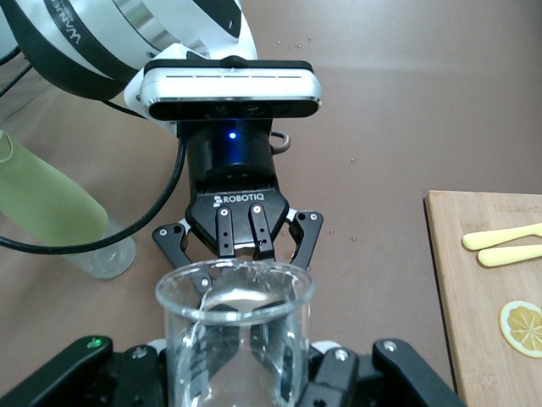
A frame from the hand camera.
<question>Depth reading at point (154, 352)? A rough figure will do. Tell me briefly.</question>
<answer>It's 114 mm away.</answer>
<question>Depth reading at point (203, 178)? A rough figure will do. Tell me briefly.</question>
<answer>It's 226 mm away.</answer>
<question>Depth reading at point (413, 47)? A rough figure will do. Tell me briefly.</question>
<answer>It's 650 mm away.</answer>
